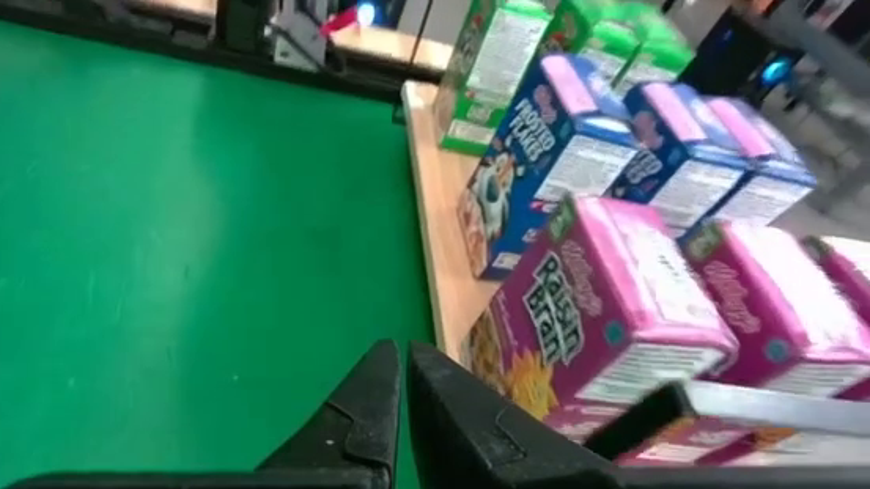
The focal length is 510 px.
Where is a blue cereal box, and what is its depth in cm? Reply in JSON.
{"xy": [564, 147], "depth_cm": 25.5}
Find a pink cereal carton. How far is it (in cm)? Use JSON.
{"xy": [598, 327], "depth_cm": 18.1}
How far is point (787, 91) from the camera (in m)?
2.923
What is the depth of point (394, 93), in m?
0.533
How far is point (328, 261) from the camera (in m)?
0.372
